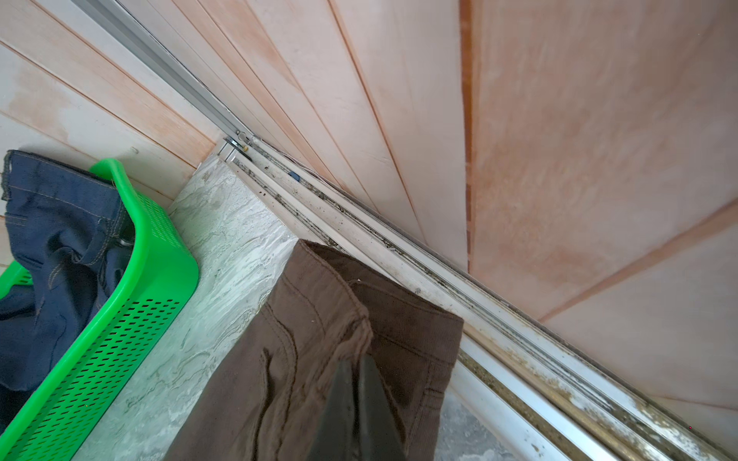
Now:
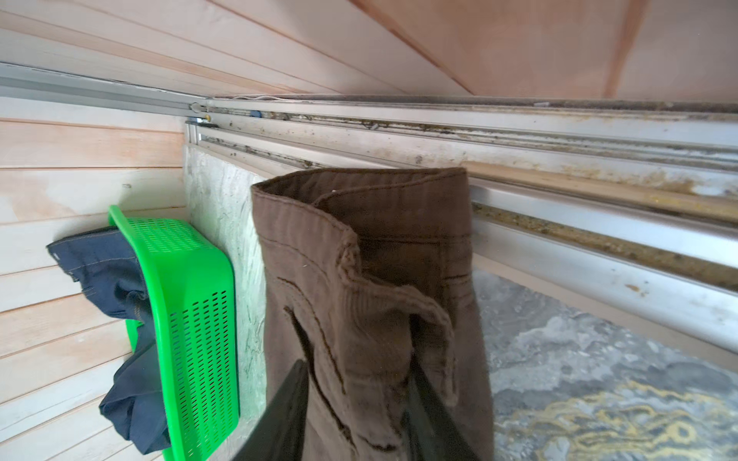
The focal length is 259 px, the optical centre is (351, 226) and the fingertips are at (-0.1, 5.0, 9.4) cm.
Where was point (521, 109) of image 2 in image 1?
[493, 299]
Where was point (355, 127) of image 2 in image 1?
[378, 240]
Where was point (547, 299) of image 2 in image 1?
[489, 434]
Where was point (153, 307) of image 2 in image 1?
[120, 284]
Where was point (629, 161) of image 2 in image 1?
[542, 365]
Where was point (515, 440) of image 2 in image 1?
out of view
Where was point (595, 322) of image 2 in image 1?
out of view
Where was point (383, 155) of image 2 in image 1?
[392, 272]
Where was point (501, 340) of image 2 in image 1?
[447, 456]
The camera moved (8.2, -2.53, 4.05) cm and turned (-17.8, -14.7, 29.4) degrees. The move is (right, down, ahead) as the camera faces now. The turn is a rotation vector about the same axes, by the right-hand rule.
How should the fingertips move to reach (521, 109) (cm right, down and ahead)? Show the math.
Same point in image 1: (493, 299)
Lens distortion: small
Corrected for the turn = (493, 299) rotated by (17.8, 14.7, -29.4) degrees = (596, 111)
Shift in x = 596 - 521 = 75 px
Pixels from centre = 596 - 351 = 245 px
Depth = (focal length · move right - pixels from centre · move ahead) / shift = (259 · 8.2 - 245 · 4.05) / 75 = (2123.8 - 992.25) / 75 = 1131.55 / 75 = 15.1 cm
Right of the camera ≈ 10.0 cm
Down from the camera ≈ -6.4 cm
Offset = (right, down, depth) - fingertips = (10.0, -6.4, 15.1) - (-0.1, 5.0, 9.4) = (10.1, -11.4, 5.7) cm
Would closing now pinch that exact spot? no
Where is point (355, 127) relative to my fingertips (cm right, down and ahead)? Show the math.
Same point in image 1: (378, 240)
Lens distortion: small
Corrected for the turn = (378, 240) rotated by (17.8, 14.7, -29.4) degrees = (431, 124)
Shift in x = 431 - 355 = 76 px
Pixels from centre = 431 - 351 = 80 px
Depth = (focal length · move right - pixels from centre · move ahead) / shift = (259 · 8.2 - 80 · 4.05) / 76 = (2123.8 - 324) / 76 = 1799.8 / 76 = 23.7 cm
Right of the camera ≈ 0.4 cm
Down from the camera ≈ -8.5 cm
Offset = (right, down, depth) - fingertips = (0.4, -8.5, 23.7) - (-0.1, 5.0, 9.4) = (0.5, -13.5, 14.3) cm
Would closing now pinch that exact spot? no
